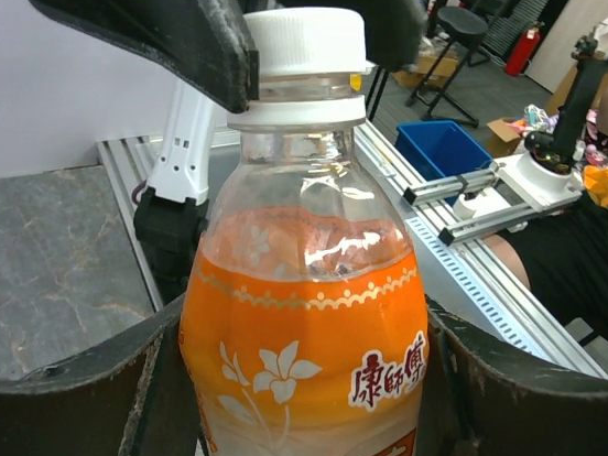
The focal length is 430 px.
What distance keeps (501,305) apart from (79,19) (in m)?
0.74

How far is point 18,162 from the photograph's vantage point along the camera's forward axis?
705mm

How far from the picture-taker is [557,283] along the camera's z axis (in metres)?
0.86

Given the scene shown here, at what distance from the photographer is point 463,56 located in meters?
3.04

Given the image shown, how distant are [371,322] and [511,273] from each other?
79.0cm

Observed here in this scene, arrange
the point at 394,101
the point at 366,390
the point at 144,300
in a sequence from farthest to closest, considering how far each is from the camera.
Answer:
the point at 394,101, the point at 144,300, the point at 366,390

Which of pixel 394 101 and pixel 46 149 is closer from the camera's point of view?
pixel 46 149

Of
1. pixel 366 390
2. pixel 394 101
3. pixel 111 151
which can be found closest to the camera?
pixel 366 390

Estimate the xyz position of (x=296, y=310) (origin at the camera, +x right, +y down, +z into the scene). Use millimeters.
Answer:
(-1, 15, 79)

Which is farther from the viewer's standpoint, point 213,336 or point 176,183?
point 176,183

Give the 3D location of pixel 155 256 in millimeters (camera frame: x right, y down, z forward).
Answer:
(-193, 37, 565)

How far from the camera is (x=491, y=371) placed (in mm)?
73

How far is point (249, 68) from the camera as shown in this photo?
0.08 metres

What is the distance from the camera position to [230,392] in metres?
0.09

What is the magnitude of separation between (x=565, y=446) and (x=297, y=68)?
0.07 metres

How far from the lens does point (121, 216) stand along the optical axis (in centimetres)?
66.3

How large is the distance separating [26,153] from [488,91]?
11.085ft

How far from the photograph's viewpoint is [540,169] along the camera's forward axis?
88.7 centimetres

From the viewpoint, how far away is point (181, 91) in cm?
46.7

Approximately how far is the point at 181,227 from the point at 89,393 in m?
0.45

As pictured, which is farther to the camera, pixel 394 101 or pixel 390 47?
pixel 394 101

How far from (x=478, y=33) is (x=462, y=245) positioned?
83.28 inches

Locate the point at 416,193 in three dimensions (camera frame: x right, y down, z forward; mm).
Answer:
(219, -67, 834)
